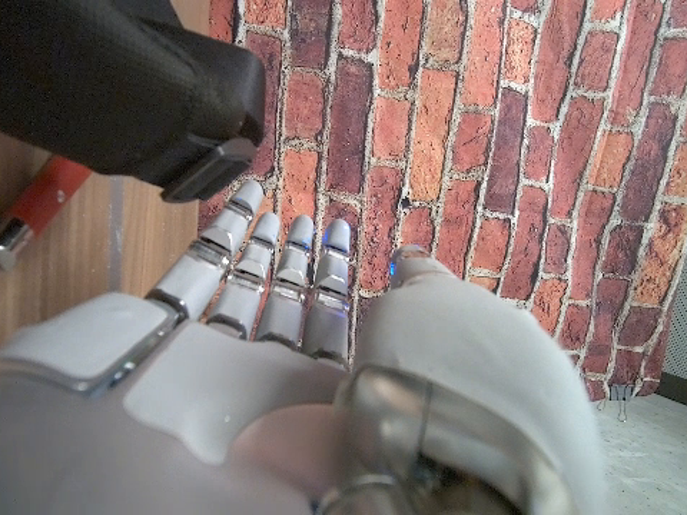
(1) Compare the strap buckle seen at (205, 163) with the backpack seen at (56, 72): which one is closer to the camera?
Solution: The backpack.
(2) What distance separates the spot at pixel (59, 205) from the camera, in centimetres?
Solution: 12.0 centimetres.
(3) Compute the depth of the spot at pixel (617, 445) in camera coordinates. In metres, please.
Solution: 0.861 metres.
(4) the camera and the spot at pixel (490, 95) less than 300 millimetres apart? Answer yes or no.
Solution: No.
